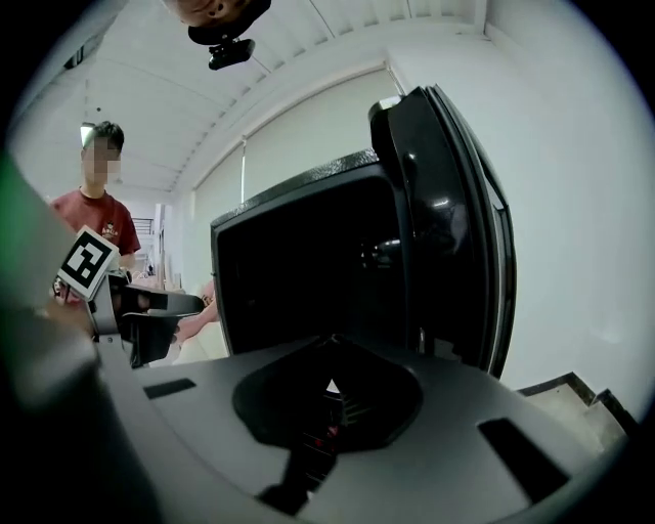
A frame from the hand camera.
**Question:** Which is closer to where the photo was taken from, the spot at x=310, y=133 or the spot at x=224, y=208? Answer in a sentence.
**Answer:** I'd say the spot at x=310, y=133.

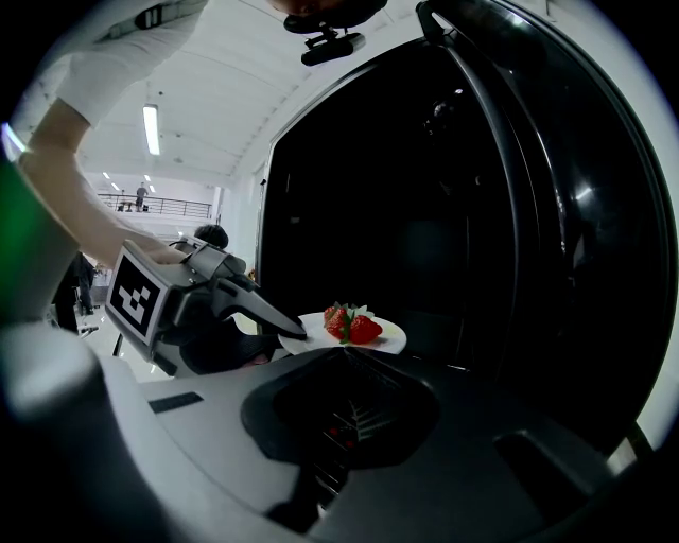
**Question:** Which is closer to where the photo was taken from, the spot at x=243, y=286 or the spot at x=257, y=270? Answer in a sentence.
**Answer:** I'd say the spot at x=243, y=286.

